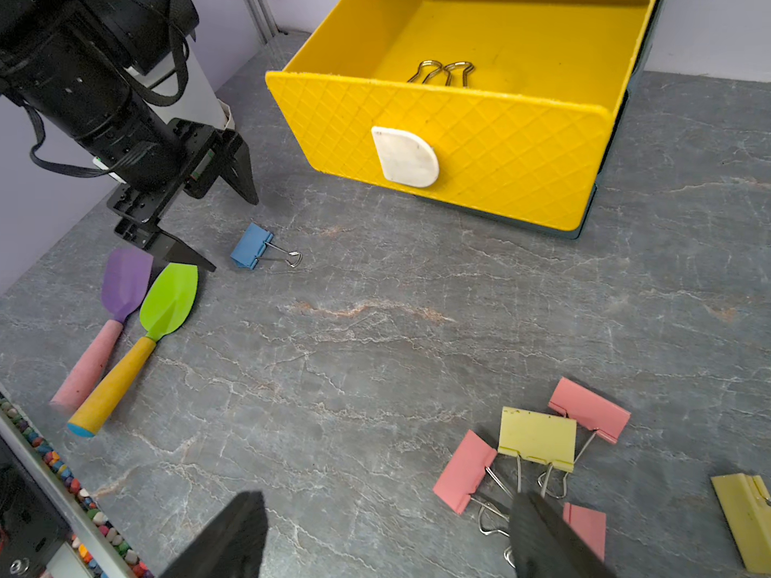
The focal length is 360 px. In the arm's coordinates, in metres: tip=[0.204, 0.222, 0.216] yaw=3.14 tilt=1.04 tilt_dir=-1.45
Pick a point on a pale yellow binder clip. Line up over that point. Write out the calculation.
Pale yellow binder clip: at (754, 518)
Where the gripper would land: (442, 542)
Error right in the image ≈ 0.193 m
Error up in the image ≈ 0.011 m
Image right, in the arm's axes = (cos(yaw), sin(yaw)) = (cos(3.14), sin(3.14)) = (-1.000, 0.002)
Image up, in the arm's axes = (-sin(yaw), cos(yaw)) = (-0.002, -1.000)
Move = error right × image right + error up × image up = 0.193 × (-1.000, 0.002) + 0.011 × (-0.002, -1.000) = (-0.193, -0.011) m
New position = tip + move = (0.204, 0.222) + (-0.193, -0.011) = (0.011, 0.211) m
Length of the move = √((-0.193)² + (-0.011)²) = 0.193 m
Lined up already (within 0.02 m)? 0.193 ≥ 0.02, so no
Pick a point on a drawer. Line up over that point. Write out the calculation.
Drawer: at (516, 134)
Where the gripper would land: (442, 542)
Error right in the image ≈ 0.059 m
Error up in the image ≈ 0.144 m
Image right, in the arm's axes = (cos(yaw), sin(yaw)) = (cos(3.14), sin(3.14)) = (-1.000, 0.002)
Image up, in the arm's axes = (-sin(yaw), cos(yaw)) = (-0.002, -1.000)
Move = error right × image right + error up × image up = 0.059 × (-1.000, 0.002) + 0.144 × (-0.002, -1.000) = (-0.059, -0.144) m
New position = tip + move = (0.204, 0.222) + (-0.059, -0.144) = (0.145, 0.078) m
Length of the move = √((-0.059)² + (-0.144)²) = 0.156 m
Lined up already (within 0.02 m)? 0.156 ≥ 0.02, so no
